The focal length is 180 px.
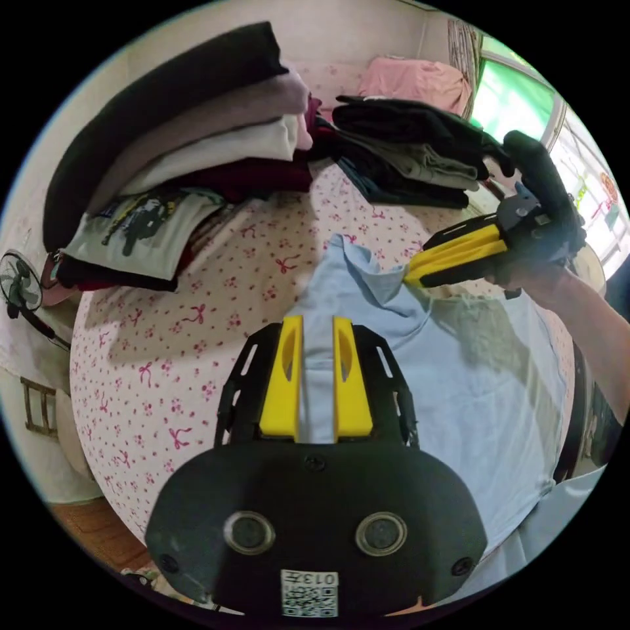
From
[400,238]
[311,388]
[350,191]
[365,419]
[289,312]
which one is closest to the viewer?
[365,419]

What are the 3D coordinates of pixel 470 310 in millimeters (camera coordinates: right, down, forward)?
(221, -15, 212)

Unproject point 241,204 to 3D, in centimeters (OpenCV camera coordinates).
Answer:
(-13.2, -20.3, 27.2)

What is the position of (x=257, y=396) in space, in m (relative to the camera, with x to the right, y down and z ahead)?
(-0.025, 0.032, 0.072)

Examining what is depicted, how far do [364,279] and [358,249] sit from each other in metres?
0.052

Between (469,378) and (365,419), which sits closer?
(365,419)

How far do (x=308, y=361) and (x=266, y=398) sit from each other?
114 millimetres

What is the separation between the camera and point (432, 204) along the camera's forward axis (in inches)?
11.46

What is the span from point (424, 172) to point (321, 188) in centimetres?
19.3

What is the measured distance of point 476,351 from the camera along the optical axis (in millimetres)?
189

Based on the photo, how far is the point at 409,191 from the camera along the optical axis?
0.270 meters

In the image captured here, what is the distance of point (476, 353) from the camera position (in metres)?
0.188

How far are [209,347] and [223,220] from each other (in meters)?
0.211

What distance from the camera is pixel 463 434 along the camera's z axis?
0.493 ft

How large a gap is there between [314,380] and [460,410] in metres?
0.178

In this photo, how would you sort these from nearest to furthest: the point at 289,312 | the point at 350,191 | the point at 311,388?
the point at 311,388 < the point at 289,312 < the point at 350,191

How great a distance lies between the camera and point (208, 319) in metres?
0.196

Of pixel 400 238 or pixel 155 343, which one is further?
pixel 400 238

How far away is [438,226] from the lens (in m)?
0.278

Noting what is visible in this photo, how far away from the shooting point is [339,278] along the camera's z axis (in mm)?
221

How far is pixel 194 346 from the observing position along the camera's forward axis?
0.183 meters

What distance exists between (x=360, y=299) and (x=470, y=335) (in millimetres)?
163

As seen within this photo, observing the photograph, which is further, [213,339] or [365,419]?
[213,339]
